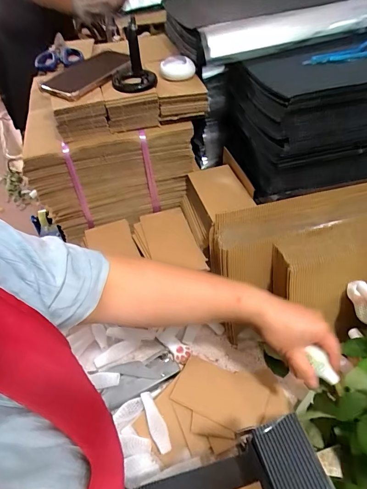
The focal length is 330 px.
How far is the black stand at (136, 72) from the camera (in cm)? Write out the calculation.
Opposite edges: (130, 18), (155, 87)
Actual span across the view ≈ 10.8 cm
Span in pixels = √((155 - 130)² + (87 - 18)²) = 73 px
Depth = focal length · actual span / span in pixels = 330 · 10.8 / 73 = 48.8 cm
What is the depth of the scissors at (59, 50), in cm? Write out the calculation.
Opposite edges: (65, 42), (37, 72)
Actual span across the view ≈ 7.3 cm
Span in pixels = √((65 - 37)² + (72 - 42)²) = 41 px
Depth = focal length · actual span / span in pixels = 330 · 7.3 / 41 = 58.8 cm
